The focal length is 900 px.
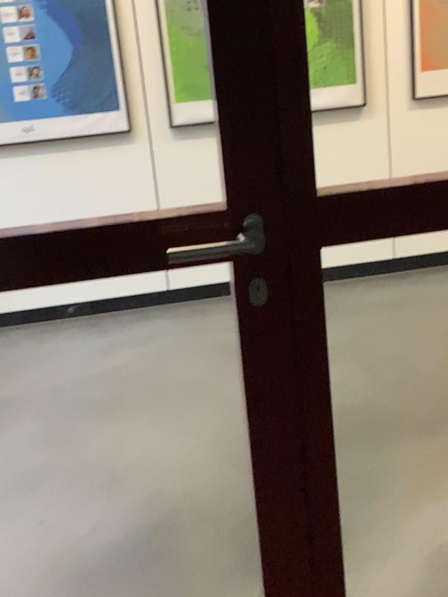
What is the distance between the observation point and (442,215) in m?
1.51

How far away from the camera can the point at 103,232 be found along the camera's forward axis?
1.44 m

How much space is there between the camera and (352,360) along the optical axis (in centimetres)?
358

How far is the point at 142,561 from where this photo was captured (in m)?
2.46

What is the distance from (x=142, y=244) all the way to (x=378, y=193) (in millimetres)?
403

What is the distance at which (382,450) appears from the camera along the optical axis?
2887 mm

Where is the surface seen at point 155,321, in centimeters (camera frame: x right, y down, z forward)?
(-32, 11, 421)

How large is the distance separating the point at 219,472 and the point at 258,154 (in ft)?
5.44

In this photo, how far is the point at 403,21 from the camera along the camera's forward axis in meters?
4.05

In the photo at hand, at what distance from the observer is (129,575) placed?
2410 millimetres

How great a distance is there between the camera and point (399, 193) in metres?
1.50

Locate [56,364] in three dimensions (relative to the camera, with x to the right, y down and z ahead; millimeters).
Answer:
(-700, 276, 3841)

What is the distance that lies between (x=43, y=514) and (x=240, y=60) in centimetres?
177

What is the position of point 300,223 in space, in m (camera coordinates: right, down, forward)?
(0.13, -0.12, 1.49)

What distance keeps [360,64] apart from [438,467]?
2.08 meters

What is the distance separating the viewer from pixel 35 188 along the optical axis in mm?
4034
